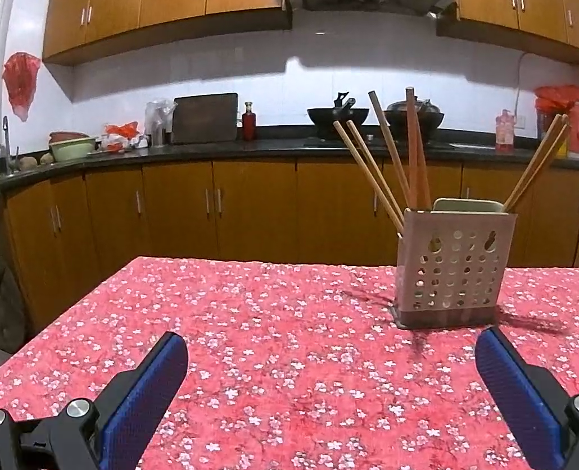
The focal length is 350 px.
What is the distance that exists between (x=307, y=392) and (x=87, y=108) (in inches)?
101.60

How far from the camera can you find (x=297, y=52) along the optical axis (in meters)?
1.89

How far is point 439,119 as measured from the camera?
5.239 ft

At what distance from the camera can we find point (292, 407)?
0.901ft

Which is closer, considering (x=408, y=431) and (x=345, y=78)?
(x=408, y=431)

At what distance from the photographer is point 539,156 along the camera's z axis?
0.29 meters

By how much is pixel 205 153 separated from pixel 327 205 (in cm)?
61.0

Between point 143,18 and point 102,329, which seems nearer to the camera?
point 102,329

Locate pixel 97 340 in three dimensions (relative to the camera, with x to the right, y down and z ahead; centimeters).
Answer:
(-23.7, 12.5, 36.2)

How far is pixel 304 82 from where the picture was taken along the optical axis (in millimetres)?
1933

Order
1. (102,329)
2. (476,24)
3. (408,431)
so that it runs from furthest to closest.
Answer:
(476,24) → (102,329) → (408,431)

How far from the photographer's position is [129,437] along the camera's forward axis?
0.236 feet

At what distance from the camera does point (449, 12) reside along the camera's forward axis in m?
1.50

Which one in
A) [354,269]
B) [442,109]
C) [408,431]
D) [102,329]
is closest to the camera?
[408,431]

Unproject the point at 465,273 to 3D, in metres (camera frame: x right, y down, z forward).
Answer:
(0.200, 0.044, 0.359)

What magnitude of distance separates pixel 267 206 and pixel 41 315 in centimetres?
121.4

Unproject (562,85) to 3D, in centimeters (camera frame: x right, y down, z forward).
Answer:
(187.0, -106.8, 169.2)

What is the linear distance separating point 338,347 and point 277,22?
1.91 m

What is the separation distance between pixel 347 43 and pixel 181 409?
82.05 inches

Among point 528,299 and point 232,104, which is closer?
point 528,299

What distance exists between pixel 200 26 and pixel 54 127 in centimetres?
124.8

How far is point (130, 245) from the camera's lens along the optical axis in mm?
1709

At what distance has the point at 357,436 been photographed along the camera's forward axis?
238mm
